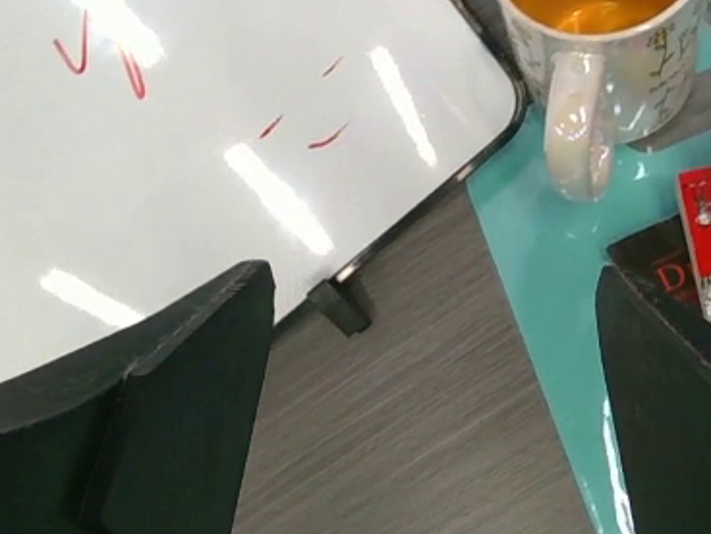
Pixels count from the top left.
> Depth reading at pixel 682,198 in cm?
Estimated at 33 centimetres.
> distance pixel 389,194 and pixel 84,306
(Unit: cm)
Somewhere around 16 centimetres.
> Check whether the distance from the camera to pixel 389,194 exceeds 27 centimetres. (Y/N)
Y
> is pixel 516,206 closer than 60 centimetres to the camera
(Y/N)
Y
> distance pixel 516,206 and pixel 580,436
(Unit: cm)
About 12 centimetres.
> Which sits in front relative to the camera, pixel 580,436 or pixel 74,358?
Going with pixel 74,358.
